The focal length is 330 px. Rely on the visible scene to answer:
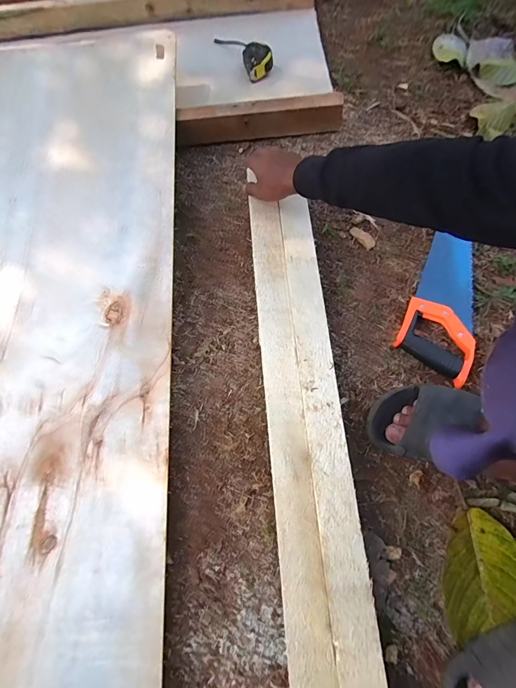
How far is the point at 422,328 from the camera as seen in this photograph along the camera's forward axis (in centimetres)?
58.1

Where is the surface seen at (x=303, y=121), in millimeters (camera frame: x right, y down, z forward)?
(97, -472, 711)

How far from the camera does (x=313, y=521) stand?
1.470 ft

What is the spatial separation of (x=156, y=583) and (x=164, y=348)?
1.087 ft

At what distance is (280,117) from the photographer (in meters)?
0.696

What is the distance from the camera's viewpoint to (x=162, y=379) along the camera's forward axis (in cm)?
53.3

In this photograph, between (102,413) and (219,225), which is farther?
(219,225)

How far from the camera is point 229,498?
1.645 ft

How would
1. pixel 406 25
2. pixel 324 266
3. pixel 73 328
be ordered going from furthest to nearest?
pixel 406 25 > pixel 324 266 > pixel 73 328

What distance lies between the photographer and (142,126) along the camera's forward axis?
2.205ft

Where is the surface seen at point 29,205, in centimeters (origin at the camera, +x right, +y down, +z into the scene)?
(-43.2, -26.1, 63.3)

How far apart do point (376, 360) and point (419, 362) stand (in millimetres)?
69

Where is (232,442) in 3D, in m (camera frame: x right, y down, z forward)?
(-0.040, 0.155, 0.525)

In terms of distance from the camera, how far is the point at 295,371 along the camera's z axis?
1.688 ft

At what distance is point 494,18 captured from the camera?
0.999 m

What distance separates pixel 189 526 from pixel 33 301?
1.487ft

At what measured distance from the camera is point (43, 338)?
0.559m

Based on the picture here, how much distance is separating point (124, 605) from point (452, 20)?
4.771ft

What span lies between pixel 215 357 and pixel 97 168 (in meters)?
0.445

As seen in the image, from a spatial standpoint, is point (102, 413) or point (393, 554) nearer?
point (393, 554)

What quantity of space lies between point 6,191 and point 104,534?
0.647 metres

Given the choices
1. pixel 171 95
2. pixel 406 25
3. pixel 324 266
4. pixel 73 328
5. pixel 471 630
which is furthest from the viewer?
pixel 406 25

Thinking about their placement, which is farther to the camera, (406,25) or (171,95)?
(406,25)
